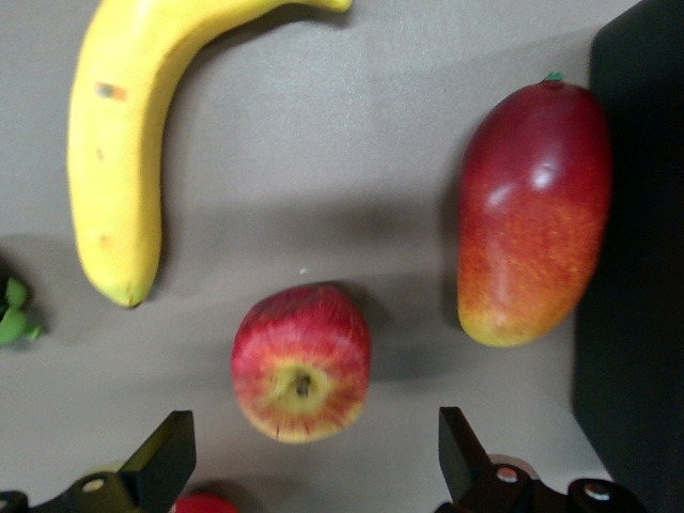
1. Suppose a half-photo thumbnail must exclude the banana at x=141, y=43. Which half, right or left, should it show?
right
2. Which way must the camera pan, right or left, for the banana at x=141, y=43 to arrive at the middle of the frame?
left
